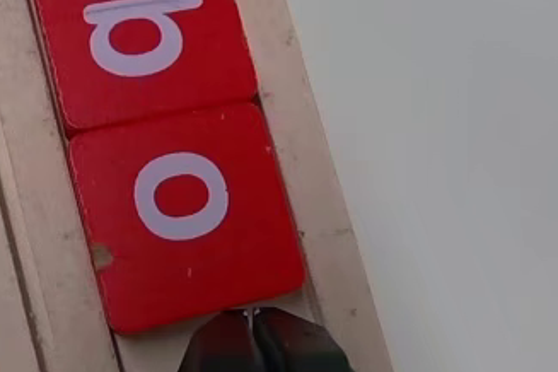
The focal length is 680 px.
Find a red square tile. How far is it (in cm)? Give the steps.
Location: (183, 202)
Opposite edges: (87, 238), (284, 188)
Size in pixels = √((284 − 87)² + (238 − 188)²) = 203 px
Actual size ≈ 3.2 cm
Depth = focal length × actual size / size in pixels = 680 × 3.2 / 203 = 10.7 cm
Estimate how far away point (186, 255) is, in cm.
10.4
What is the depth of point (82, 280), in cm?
10.7
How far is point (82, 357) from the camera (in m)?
0.106
